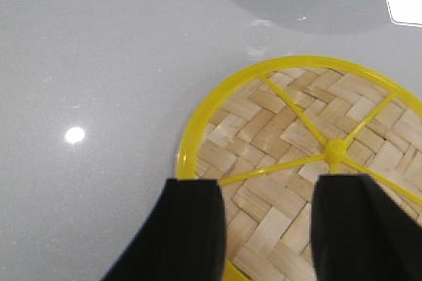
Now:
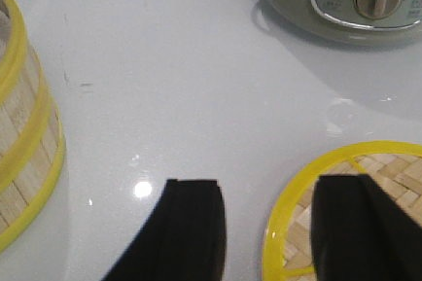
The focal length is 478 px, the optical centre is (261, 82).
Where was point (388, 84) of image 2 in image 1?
[300, 0]
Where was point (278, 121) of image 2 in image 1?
[189, 43]
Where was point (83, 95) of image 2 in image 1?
out of view
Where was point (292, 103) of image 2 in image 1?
[202, 25]
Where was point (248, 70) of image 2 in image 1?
out of view
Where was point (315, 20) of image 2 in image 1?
out of view
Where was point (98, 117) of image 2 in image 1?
out of view
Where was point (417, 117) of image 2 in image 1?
[328, 31]
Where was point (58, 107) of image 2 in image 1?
out of view
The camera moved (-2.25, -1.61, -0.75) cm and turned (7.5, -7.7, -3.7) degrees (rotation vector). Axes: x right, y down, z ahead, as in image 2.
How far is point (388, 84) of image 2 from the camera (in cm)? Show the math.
Same point in image 1: (300, 0)
Lens distortion: small
Without the rotation = (300, 0) rotated by (-7.5, 7.7, 3.7) degrees = (368, 67)
Parallax in x = 368 − 388 = -20 px
Pixels from centre = 368 − 261 = 107 px
Depth = (focal length × move right − pixels from centre × move ahead) ÷ parallax = (478 × (-2.25) − 107 × (-0.75)) ÷ (-20) = (-1075.5 − (-80.25)) ÷ (-20) = -995.25 ÷ (-20) = 49.8 cm
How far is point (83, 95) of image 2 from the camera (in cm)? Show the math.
Same point in image 1: out of view, so can't triangulate
Depth ≈ 44.7 cm
